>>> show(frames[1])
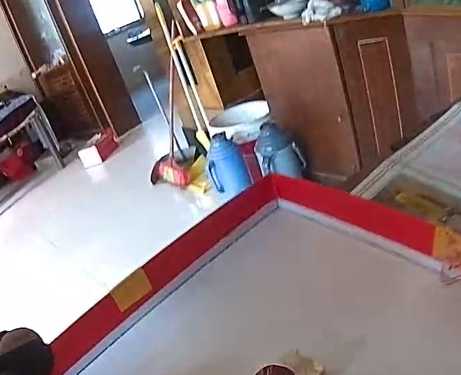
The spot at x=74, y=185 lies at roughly 2.95 m from the camera.
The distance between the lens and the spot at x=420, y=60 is 1.30 m.
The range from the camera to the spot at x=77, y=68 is 3.45 m.
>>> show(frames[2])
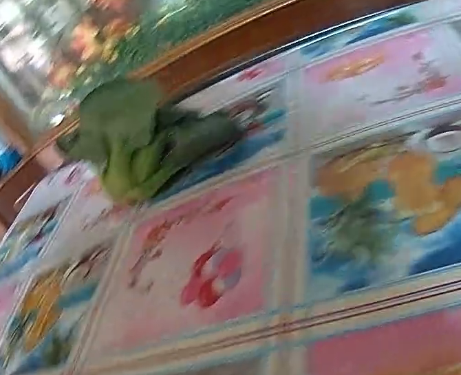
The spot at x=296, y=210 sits 0.24 m from the camera.
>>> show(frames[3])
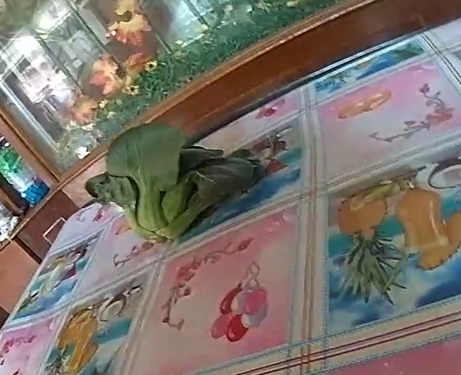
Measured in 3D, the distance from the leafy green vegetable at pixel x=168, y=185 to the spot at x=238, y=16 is 0.97 m.
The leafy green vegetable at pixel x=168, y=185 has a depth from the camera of 0.36 m.
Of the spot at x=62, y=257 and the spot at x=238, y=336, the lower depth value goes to the spot at x=238, y=336.
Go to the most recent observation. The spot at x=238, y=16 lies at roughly 1.19 m from the camera.
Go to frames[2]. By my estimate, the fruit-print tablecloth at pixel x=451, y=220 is 0.18 m from the camera.
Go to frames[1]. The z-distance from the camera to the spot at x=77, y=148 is 3.81 m.
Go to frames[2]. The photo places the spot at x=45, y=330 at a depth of 0.30 m.
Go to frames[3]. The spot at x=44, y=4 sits 1.20 m from the camera.
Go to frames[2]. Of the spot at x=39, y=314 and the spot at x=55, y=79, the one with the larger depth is the spot at x=55, y=79.
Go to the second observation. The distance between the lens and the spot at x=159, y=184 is 0.36 m.
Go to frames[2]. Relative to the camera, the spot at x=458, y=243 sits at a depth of 0.16 m.
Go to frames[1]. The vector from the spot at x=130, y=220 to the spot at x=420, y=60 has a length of 1.55 m.
